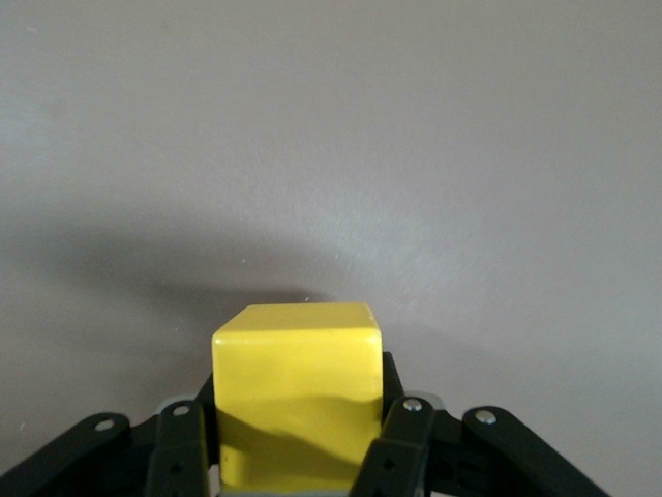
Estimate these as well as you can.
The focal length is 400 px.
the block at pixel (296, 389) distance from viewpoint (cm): 11.5
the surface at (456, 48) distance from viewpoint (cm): 22.7
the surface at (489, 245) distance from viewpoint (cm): 22.1
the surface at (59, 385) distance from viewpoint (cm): 19.8
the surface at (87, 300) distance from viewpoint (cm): 20.2
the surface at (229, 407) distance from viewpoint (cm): 11.4
